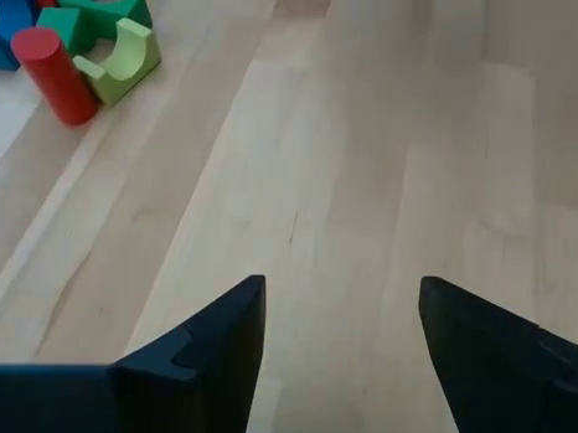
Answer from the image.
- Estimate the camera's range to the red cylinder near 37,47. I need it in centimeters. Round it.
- 25 centimeters.
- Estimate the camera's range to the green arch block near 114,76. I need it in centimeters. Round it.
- 30 centimeters.
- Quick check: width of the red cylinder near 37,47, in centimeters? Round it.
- 3 centimeters.
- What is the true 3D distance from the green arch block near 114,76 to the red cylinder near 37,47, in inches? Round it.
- 2 inches.
